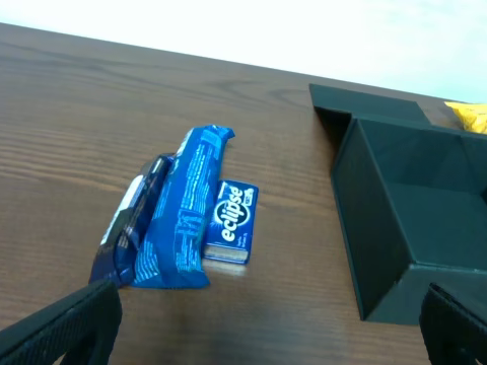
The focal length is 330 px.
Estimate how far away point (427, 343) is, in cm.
9.2
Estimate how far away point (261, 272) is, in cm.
27.7
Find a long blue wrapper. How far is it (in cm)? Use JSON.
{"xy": [167, 263], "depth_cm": 23.3}
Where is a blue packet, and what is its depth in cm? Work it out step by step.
Position in the image: (228, 238)
Edges: (212, 218), (252, 224)
Size in the image = √((252 - 212)² + (224 - 218)²) = 40 px
True size ≈ 3.4 cm
Depth = focal length × true size / size in the image = 330 × 3.4 / 40 = 28.1 cm
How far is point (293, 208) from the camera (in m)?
0.341
